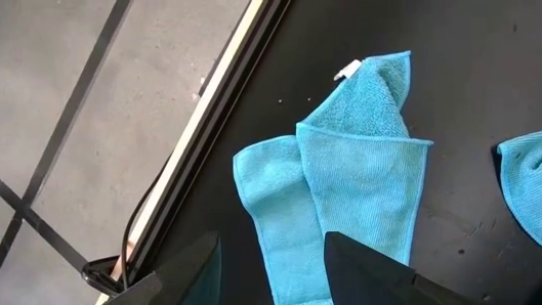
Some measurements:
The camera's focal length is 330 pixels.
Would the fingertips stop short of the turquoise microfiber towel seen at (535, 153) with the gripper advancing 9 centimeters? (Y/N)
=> Y
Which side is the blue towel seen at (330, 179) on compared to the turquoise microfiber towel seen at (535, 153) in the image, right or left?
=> left
